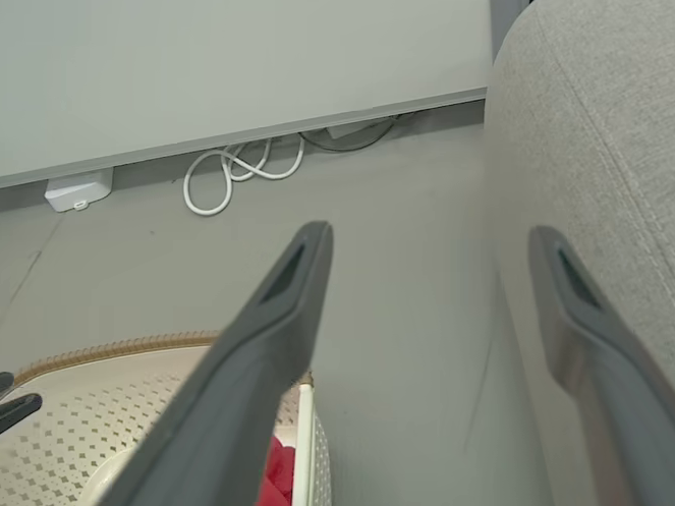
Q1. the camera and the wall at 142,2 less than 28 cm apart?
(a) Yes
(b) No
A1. b

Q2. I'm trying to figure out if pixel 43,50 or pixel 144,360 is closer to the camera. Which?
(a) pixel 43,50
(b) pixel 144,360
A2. b

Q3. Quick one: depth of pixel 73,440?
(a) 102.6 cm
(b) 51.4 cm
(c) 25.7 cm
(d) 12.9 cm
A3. b

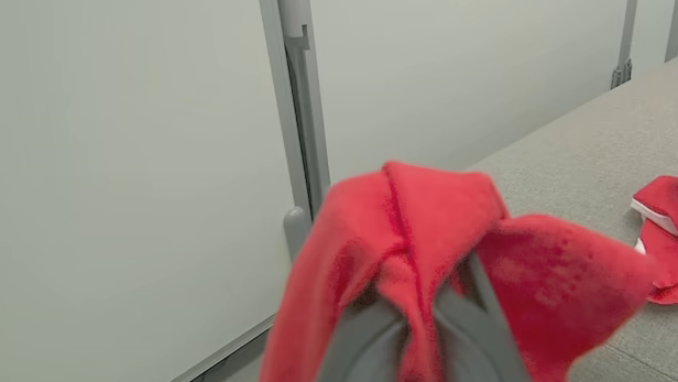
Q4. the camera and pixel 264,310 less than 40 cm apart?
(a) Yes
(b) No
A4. b

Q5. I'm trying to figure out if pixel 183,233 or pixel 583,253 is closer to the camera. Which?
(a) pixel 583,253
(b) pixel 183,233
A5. a

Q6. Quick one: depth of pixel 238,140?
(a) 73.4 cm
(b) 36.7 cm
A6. a

